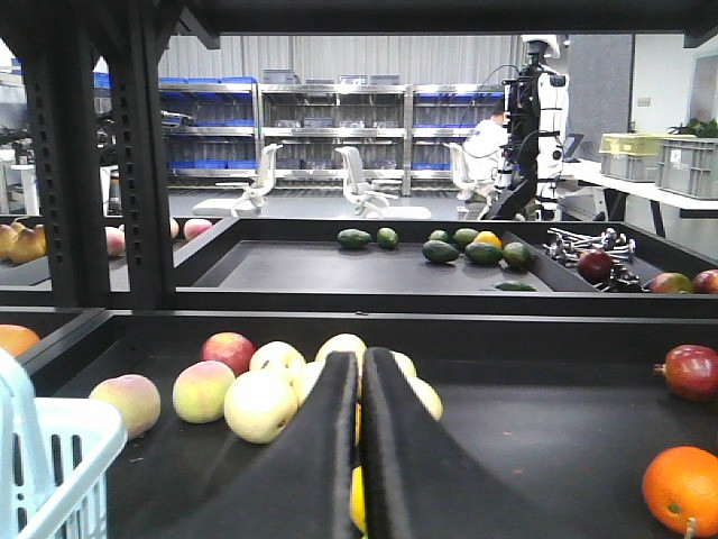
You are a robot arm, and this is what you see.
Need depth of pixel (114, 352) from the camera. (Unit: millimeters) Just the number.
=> 825
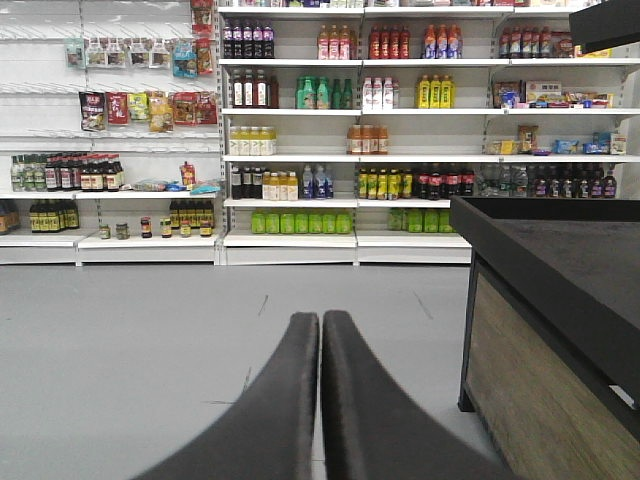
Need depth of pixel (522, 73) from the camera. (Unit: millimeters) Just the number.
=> 3195
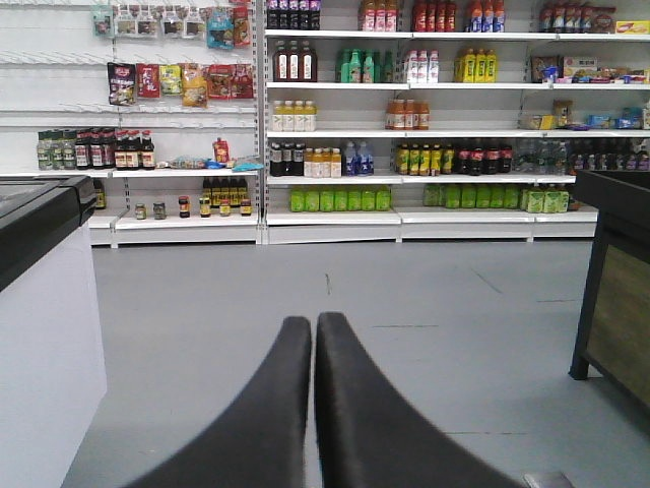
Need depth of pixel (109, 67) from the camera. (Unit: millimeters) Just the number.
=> 3095
